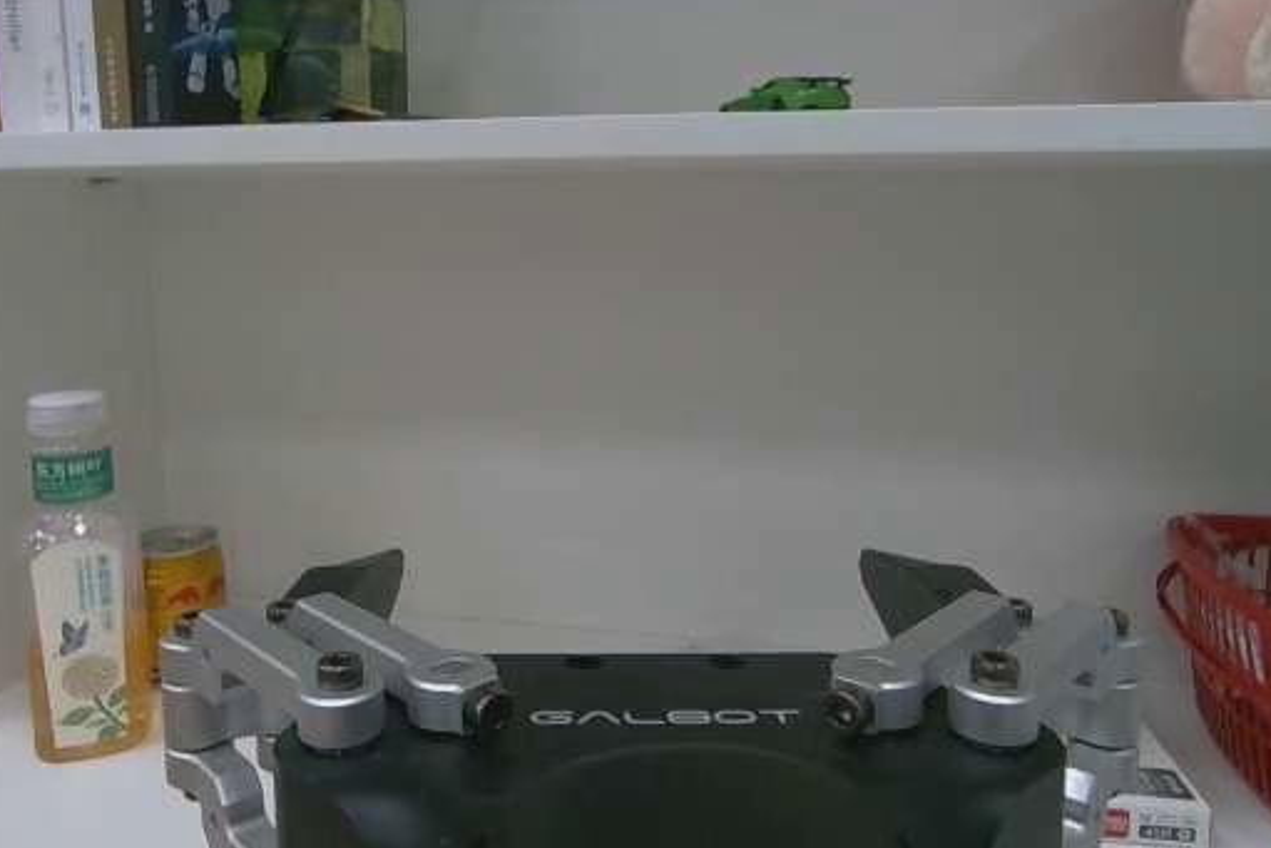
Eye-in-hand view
| the bottle at pixel (83, 580) major axis length (centimeters) | 20.6 |
| camera proximity the bottle at pixel (83, 580) vs the can at pixel (185, 588) | bottle |
| 3D dist the bottle at pixel (83, 580) to the can at pixel (185, 588) (centimeters) | 9.2 |
